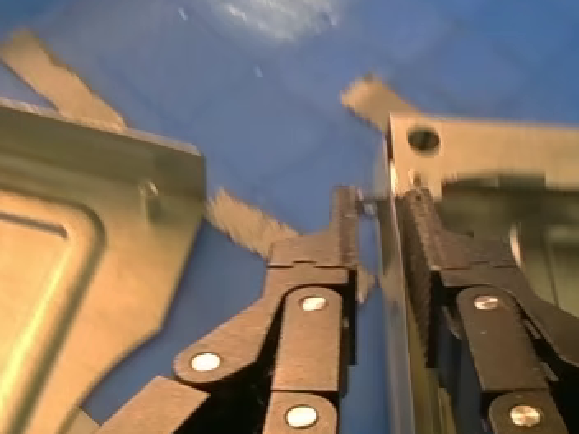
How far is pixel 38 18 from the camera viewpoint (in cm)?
20.6

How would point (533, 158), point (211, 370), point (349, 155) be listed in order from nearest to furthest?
point (211, 370)
point (533, 158)
point (349, 155)

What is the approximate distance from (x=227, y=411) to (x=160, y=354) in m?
0.066

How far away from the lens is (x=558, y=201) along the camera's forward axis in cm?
16.2

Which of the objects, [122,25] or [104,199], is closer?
[104,199]

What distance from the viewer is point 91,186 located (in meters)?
0.175

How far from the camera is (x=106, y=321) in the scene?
16.0 cm

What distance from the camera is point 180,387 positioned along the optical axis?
3.70 inches

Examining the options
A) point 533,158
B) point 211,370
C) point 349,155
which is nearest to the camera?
point 211,370

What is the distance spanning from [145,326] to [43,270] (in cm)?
2.6

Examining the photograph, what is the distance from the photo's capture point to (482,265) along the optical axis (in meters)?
0.123

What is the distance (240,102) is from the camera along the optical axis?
0.199 meters

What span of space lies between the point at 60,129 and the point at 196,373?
9.0cm

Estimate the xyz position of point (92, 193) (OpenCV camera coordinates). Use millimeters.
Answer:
(-46, -6, 174)

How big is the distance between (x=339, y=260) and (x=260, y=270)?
0.048 metres

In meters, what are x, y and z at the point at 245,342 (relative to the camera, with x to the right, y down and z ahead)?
(-0.006, 0.018, 0.103)

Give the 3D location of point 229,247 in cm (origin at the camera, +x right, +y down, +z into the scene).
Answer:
(-1.4, 0.7, 17.5)

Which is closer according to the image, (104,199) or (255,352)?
(255,352)

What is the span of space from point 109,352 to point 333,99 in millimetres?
93

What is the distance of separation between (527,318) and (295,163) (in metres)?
0.095

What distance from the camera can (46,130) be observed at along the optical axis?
0.167 meters

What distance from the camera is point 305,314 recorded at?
0.110 meters

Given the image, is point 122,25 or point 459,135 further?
point 122,25
